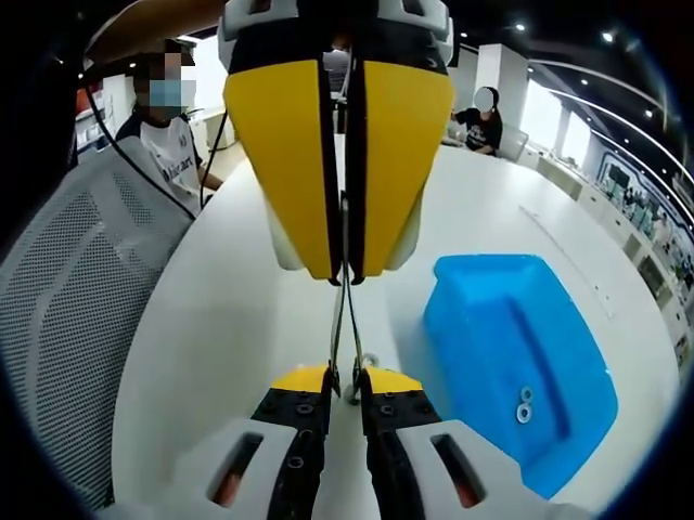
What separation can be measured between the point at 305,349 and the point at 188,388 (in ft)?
0.30

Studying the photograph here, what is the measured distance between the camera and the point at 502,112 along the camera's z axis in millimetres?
2544

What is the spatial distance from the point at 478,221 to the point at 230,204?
1.175 ft

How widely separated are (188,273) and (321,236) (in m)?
0.21

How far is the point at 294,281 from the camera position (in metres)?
0.19

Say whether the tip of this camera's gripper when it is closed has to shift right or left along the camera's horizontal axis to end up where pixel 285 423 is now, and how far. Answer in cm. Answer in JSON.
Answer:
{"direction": "left", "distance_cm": 2.4}

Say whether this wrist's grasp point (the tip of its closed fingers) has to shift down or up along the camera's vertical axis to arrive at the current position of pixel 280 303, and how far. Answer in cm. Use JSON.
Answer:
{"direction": "up", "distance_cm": 3.1}

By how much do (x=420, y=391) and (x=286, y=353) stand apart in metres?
0.10

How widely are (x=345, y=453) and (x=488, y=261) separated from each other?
0.16 m

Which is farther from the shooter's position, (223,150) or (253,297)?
(223,150)

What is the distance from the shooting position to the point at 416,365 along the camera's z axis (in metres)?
0.14

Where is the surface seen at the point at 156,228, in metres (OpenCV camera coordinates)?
(-0.227, -0.044, 0.197)

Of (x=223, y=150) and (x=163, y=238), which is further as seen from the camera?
(x=223, y=150)

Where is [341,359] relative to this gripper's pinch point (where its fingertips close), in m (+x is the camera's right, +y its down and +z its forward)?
(-0.009, 0.000, 0.017)

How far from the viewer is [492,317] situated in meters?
0.17

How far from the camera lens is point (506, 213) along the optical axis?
32.8cm

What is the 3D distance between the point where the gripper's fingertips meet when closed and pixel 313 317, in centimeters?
5.5

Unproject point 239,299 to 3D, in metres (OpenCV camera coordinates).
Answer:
(-0.090, 0.028, 0.172)

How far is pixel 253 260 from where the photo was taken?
0.676 feet

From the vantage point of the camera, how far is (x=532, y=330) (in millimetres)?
151

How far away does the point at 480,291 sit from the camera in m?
0.17

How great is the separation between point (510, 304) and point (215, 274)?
0.913 feet

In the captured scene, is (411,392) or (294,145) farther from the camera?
(411,392)

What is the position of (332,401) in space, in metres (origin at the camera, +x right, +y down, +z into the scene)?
(-0.010, 0.082, 0.120)

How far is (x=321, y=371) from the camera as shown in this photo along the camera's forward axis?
0.10m

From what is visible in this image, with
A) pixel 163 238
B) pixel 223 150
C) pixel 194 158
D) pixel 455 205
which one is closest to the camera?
pixel 163 238

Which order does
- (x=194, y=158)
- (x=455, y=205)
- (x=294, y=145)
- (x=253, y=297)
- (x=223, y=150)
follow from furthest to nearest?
(x=223, y=150), (x=194, y=158), (x=455, y=205), (x=253, y=297), (x=294, y=145)
